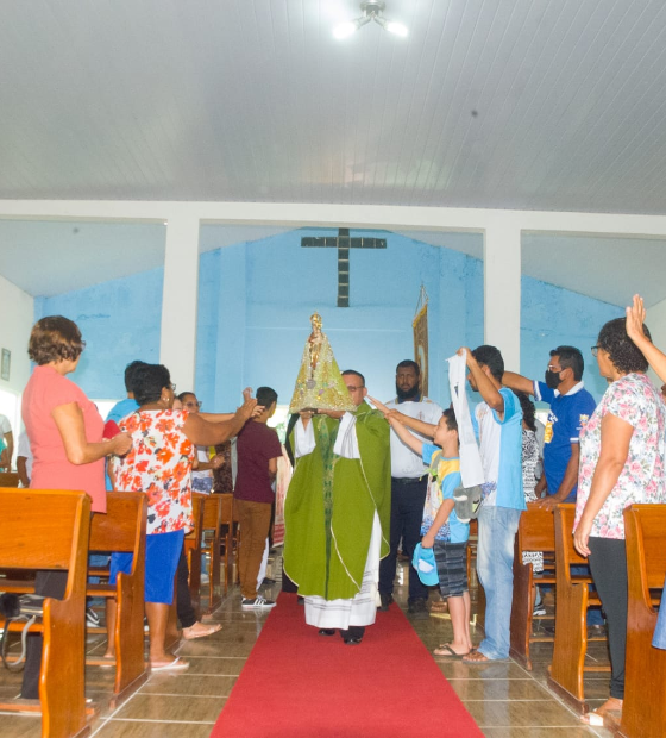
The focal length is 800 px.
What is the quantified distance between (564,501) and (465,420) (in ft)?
3.03

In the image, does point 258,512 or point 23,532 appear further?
point 258,512

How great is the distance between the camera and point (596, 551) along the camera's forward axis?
3.32 meters

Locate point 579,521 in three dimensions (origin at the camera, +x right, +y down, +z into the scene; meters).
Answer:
(1.01, 0.62, 3.26)

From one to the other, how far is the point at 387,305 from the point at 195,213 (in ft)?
19.9

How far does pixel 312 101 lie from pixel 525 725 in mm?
5148

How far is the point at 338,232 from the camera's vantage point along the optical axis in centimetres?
1429

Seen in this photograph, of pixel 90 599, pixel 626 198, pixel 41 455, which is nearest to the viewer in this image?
pixel 41 455

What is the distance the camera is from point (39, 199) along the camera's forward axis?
28.2ft

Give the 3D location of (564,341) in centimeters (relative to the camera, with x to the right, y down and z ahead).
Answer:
(401, -48, 1382)

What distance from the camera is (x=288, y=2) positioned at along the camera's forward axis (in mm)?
5551

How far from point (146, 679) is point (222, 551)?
4.64 metres

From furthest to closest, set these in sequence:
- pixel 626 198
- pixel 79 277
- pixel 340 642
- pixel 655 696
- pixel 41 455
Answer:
pixel 79 277
pixel 626 198
pixel 340 642
pixel 41 455
pixel 655 696

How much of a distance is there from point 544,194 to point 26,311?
8530mm

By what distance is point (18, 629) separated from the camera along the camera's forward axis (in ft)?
9.37

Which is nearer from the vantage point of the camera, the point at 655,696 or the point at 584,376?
the point at 655,696

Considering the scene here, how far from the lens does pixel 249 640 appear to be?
4.79 m

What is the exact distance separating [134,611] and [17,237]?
848 cm

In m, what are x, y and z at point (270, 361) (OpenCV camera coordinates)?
(-1.09, -0.13, 13.88)

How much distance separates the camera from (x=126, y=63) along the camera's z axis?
20.3ft

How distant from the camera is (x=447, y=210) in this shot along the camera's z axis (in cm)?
870

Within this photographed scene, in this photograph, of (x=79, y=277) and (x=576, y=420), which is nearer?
(x=576, y=420)

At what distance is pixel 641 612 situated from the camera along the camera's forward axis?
2.97m
